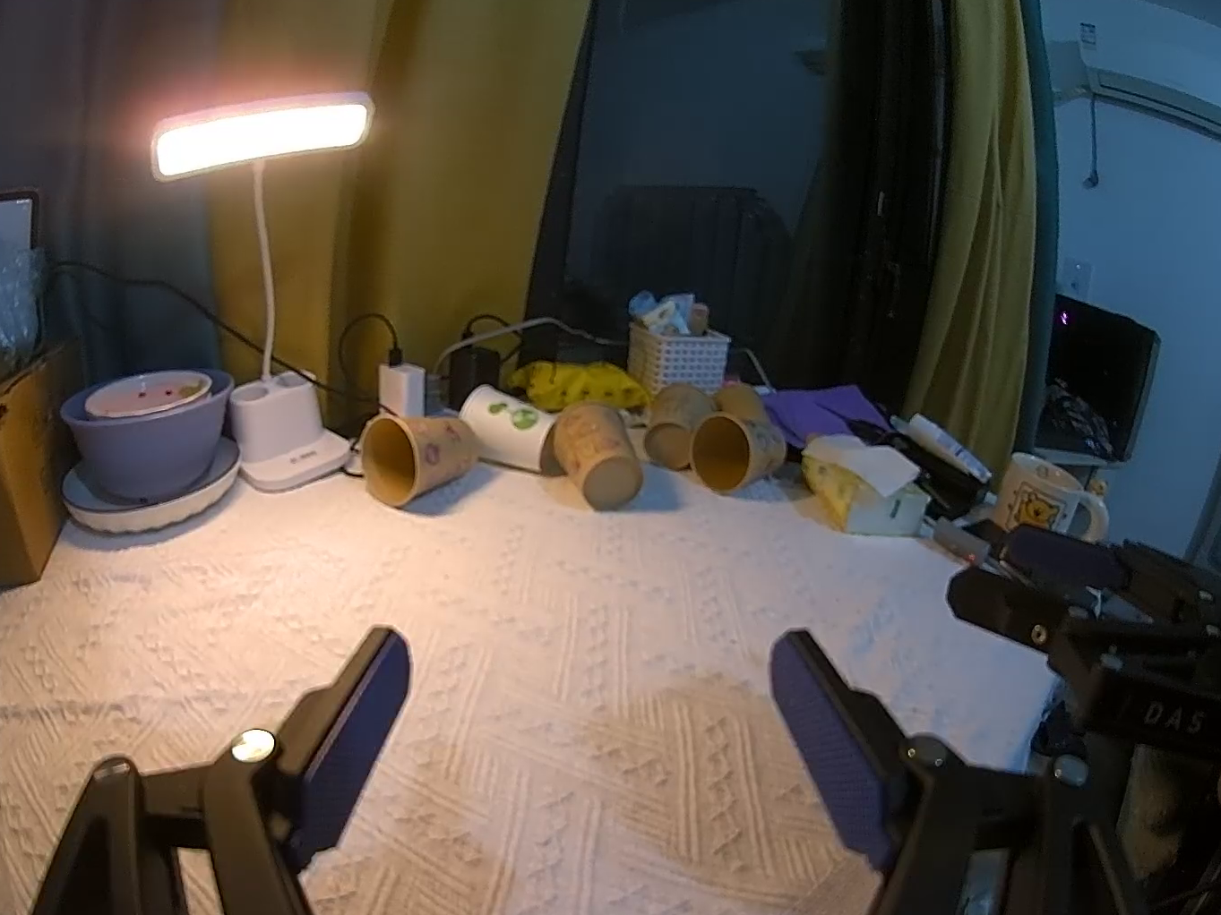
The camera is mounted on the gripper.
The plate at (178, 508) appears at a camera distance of thirty-three centimetres.
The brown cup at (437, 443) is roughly six centimetres across.
